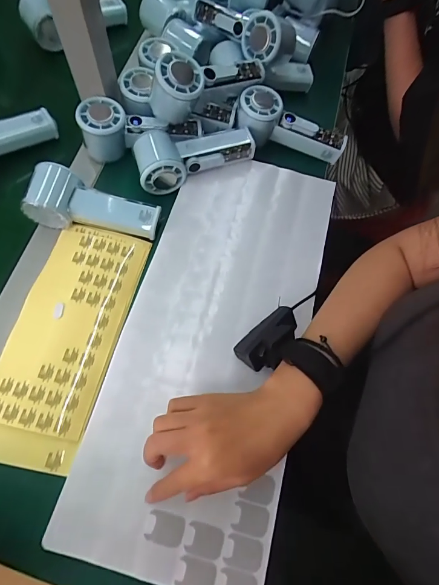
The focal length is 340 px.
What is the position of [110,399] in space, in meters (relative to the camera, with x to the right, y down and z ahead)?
(-0.110, 0.108, 0.346)

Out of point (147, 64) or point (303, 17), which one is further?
point (303, 17)

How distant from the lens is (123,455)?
33.2 centimetres

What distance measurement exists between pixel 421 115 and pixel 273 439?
21.36 inches

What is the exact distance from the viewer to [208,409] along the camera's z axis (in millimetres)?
305

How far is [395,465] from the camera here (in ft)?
0.833

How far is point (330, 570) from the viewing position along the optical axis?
0.441 m

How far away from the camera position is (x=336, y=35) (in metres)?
0.567

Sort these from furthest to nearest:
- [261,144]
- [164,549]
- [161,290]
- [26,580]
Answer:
[261,144], [161,290], [164,549], [26,580]

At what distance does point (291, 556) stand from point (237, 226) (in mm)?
439

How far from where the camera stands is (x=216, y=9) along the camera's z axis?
48.4cm

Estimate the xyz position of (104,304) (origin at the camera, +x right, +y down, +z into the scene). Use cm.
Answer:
(-12.9, 1.4, 38.5)

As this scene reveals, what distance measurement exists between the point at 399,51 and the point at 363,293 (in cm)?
46.6

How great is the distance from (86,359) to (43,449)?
0.302 feet

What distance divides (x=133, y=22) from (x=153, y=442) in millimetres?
618

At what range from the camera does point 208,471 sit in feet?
0.894

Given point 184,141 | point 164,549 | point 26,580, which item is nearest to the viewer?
point 26,580

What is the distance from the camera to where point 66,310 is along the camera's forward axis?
37.4cm

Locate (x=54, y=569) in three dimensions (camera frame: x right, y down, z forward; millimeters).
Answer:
(-140, 235, 290)

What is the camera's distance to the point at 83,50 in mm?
374

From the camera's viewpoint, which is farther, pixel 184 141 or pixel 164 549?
pixel 184 141

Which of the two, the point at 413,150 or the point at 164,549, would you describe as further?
the point at 413,150

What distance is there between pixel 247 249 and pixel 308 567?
41.9 cm
